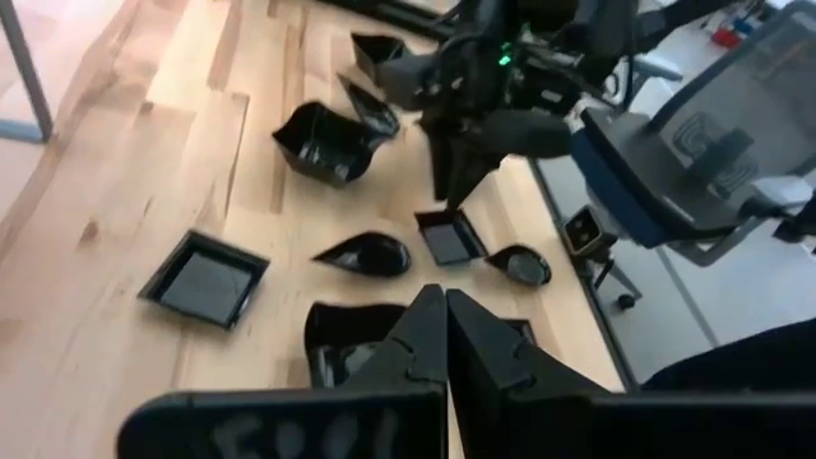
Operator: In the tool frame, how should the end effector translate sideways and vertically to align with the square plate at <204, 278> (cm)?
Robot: left by 15.8cm / down by 7.4cm
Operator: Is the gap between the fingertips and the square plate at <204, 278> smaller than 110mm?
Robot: nope
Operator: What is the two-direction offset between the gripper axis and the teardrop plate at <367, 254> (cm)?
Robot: left by 4.9cm / down by 8.3cm
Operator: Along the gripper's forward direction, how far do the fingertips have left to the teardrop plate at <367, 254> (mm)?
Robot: 233mm
